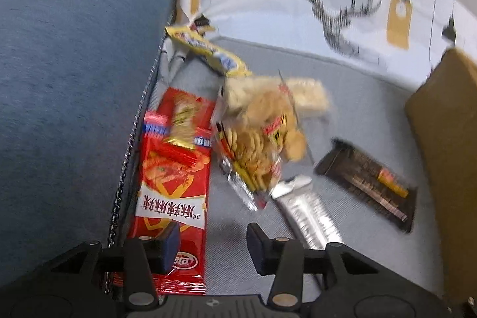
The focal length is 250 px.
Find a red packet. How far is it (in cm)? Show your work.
Location: (174, 188)
Endpoints: (139, 190), (208, 192)
Apparent size = √((208 - 139)² + (192 - 190)²) = 69 px
Actual size ≈ 5.0 cm
Depth = focal length × actual size / apparent size = 250 × 5.0 / 69 = 18.1 cm
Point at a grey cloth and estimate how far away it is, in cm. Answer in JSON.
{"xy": [57, 49], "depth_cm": 8.5}
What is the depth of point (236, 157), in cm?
18.1
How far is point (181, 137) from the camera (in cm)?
19.2
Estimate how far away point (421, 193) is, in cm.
20.3
